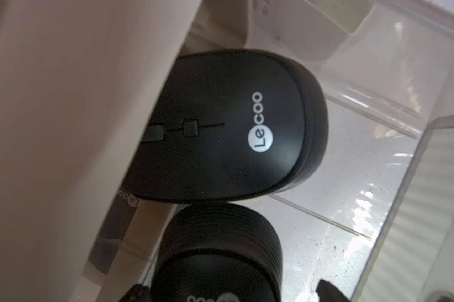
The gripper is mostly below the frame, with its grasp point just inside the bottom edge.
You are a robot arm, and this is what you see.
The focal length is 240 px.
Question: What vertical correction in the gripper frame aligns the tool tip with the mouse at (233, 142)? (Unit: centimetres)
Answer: 5.3 centimeters up.

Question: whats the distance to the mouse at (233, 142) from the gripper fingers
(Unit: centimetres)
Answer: 5.8 centimeters.

